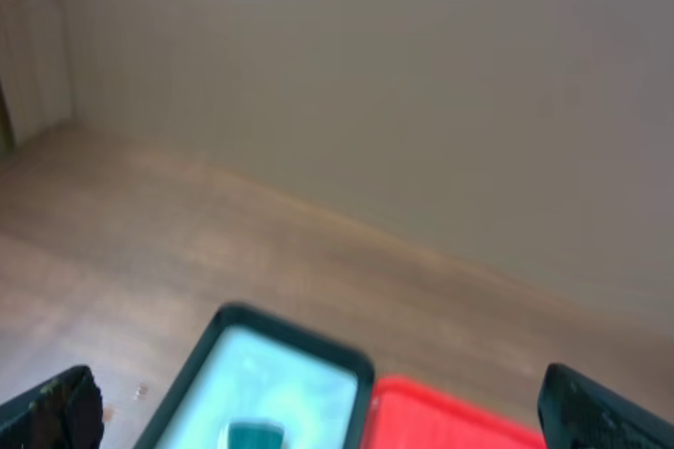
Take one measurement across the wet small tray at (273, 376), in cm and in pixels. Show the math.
Actual size ≈ 20.6 cm
Edge pixels: (170, 389), (371, 392)
Size in the image = √((371 − 170)² + (392 − 389)²) = 201 px
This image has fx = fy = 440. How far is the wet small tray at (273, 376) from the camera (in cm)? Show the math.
Depth = focal length × actual size ÷ size in the image = 440 × 20.6 ÷ 201 = 45.1 cm
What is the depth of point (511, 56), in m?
0.519
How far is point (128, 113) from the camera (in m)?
0.728
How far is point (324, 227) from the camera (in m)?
0.699
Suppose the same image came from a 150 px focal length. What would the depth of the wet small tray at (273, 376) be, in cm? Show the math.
Depth = focal length × actual size ÷ size in the image = 150 × 20.6 ÷ 201 = 15.4 cm
